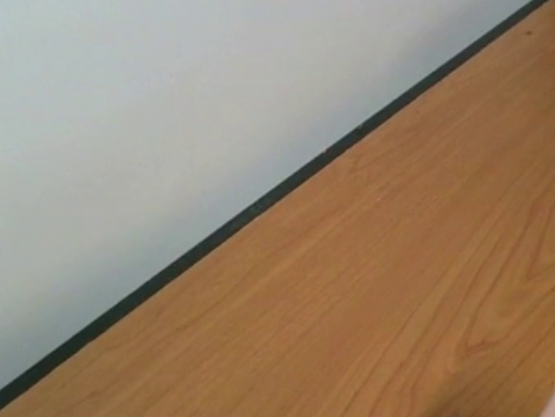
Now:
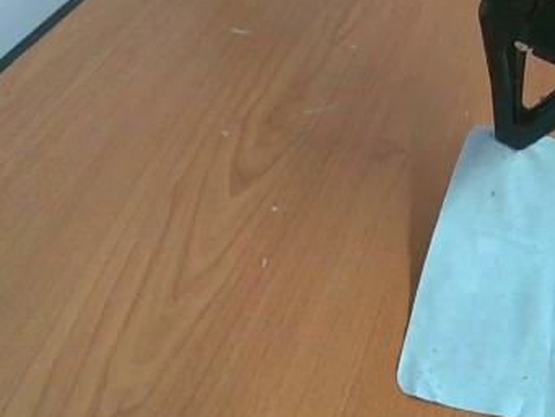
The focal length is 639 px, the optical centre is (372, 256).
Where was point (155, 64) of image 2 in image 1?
[522, 112]
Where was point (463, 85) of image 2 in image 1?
out of view
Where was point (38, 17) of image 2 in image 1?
[432, 67]
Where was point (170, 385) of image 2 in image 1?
[521, 334]
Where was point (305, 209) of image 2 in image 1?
out of view
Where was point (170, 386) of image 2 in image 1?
[520, 335]
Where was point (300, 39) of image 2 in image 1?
out of view
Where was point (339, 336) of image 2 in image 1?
out of view
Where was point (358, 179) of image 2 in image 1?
out of view
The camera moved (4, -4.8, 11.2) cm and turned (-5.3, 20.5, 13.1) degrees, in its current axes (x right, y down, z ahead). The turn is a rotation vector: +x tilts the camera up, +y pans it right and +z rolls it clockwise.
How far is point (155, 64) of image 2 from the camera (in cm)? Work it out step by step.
In image 1: (522, 112)
Lens distortion: small
Without the rotation = (522, 112) rotated by (5.3, -20.5, -13.1) degrees = (249, 45)
Disparity in x = 249 - 155 = 94 px
Pixels from centre = 249 - 372 = -123 px
Depth = (focal length * move right - pixels from centre * move ahead) / disparity = (639 * 4 - (-123) * 11.2) / 94 = (2556 - (-1377.6)) / 94 = 3933.6 / 94 = 41.8 cm
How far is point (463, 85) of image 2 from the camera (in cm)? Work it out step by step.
In image 1: out of view, so can't triangulate
Depth by eye: about 39.5 cm
